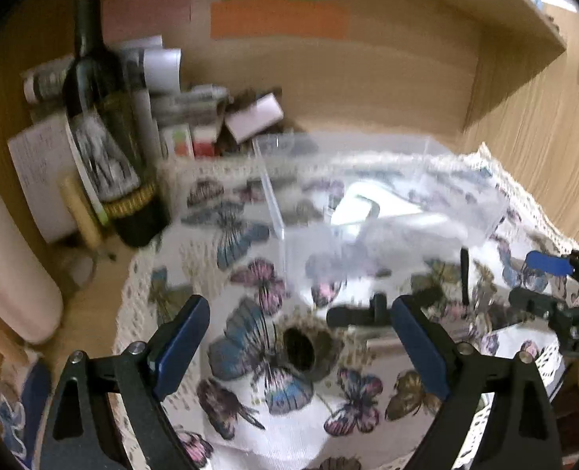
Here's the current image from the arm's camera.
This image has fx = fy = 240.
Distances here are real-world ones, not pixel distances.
> How distant is the spot at pixel x=115, y=226 from the spot at pixel x=174, y=399? Reply in plain English.
The real-world distance between the spot at pixel x=174, y=399 and the spot at pixel x=115, y=226 is approximately 18.8 cm.
> What's the distance to the spot at pixel x=403, y=226 from the camera position? Reply in plain English.
The spot at pixel x=403, y=226 appears at a camera distance of 16.9 cm.
> Which of these two is further from the camera: the spot at pixel x=115, y=226, the spot at pixel x=180, y=205? Reply in plain English.
Out of the spot at pixel x=115, y=226 and the spot at pixel x=180, y=205, the one further from the camera is the spot at pixel x=180, y=205.
> What's the range from the camera to the spot at pixel x=364, y=46? Reply in plain English.
The distance from the camera to the spot at pixel x=364, y=46 comes out to 29.4 cm.
> In terms of distance from the camera, does the spot at pixel x=219, y=364 exceed the spot at pixel x=174, y=399? True or false?
true
> what is distance of the spot at pixel x=319, y=71 to the camera
Reply in plain English.
The camera sees the spot at pixel x=319, y=71 at a depth of 31.9 cm.
> Report the point-to-point distance between the spot at pixel x=364, y=46 and the spot at pixel x=403, y=226. Reply in plain English.
distance from the spot at pixel x=364, y=46 to the spot at pixel x=403, y=226 is roughly 32.7 cm
